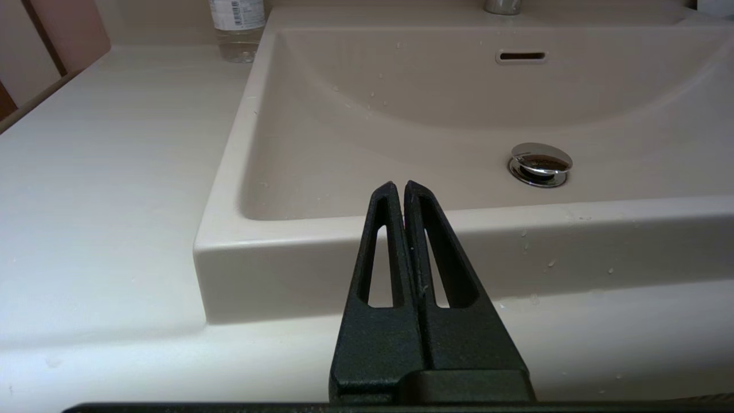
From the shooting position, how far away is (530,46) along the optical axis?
460 mm

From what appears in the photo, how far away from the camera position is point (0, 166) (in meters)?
0.299

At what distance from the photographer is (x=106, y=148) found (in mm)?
323

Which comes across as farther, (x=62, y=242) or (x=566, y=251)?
(x=62, y=242)

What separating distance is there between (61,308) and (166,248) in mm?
61

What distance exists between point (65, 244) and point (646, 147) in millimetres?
586

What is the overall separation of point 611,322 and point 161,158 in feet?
1.131

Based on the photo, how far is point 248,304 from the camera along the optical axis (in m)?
0.187

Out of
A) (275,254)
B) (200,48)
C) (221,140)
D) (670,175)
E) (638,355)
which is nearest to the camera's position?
(275,254)

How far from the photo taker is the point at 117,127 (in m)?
0.351

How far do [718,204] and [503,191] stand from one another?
8.59 inches

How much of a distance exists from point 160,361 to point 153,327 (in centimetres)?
2.3

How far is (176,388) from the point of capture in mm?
172

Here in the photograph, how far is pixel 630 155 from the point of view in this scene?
445 mm

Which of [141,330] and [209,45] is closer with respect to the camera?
[141,330]

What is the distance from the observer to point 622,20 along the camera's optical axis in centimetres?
48.6

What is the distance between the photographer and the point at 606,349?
19.2 centimetres

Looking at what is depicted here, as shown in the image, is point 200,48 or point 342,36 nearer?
point 342,36

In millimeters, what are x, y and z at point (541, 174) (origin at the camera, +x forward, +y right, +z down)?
(415, 196, -41)

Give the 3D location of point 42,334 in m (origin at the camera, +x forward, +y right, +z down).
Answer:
(0.193, -0.170, 0.064)

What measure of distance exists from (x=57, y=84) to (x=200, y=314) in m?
0.421

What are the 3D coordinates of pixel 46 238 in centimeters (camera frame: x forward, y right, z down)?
(24.3, -21.1, 1.8)

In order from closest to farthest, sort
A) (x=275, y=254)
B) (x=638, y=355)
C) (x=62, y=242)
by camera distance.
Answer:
(x=275, y=254) < (x=638, y=355) < (x=62, y=242)
